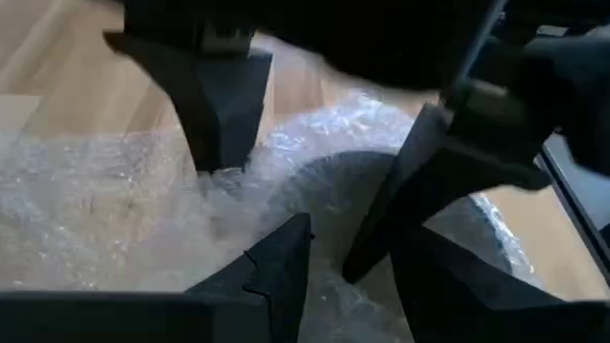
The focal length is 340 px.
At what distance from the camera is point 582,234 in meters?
0.26

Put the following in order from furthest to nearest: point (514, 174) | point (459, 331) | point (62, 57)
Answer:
point (62, 57) → point (514, 174) → point (459, 331)

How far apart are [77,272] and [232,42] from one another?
0.17 meters

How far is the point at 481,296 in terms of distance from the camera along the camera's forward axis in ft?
0.18

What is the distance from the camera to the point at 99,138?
26.2 cm

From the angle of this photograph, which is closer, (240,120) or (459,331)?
(459,331)

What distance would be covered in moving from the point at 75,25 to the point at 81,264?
25.9 centimetres

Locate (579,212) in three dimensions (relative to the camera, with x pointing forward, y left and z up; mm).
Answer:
(269, -227, -34)

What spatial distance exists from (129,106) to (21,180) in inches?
3.61

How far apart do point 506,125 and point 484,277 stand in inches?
2.21

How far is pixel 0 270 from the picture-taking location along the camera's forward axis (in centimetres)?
19.9

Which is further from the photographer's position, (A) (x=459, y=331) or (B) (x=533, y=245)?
(B) (x=533, y=245)

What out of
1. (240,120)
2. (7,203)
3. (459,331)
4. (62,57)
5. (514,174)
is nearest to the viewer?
(459,331)

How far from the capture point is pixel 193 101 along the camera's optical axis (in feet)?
0.40

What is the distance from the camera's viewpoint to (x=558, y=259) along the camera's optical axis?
242mm

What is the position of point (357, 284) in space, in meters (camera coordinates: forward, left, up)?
(0.153, -0.024, -0.051)

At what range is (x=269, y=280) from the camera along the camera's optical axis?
2.56 inches

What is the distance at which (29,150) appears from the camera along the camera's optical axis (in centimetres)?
24.9

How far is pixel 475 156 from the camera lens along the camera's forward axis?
10.0cm

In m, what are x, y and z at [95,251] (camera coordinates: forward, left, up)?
(0.209, 0.125, -0.048)

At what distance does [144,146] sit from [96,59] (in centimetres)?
12.3

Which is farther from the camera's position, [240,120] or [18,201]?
[18,201]
